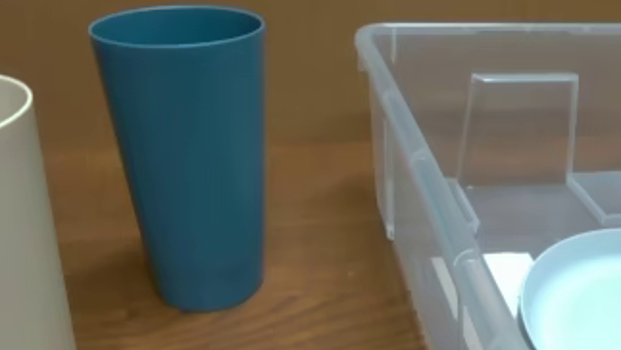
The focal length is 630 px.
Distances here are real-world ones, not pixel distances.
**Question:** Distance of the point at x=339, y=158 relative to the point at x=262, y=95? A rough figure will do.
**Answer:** 24 centimeters

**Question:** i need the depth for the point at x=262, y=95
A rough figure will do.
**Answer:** 35 centimeters

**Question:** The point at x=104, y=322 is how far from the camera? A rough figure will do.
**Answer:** 38 centimeters

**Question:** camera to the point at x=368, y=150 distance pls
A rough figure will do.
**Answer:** 59 centimeters

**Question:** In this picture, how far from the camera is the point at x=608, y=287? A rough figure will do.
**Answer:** 35 centimeters

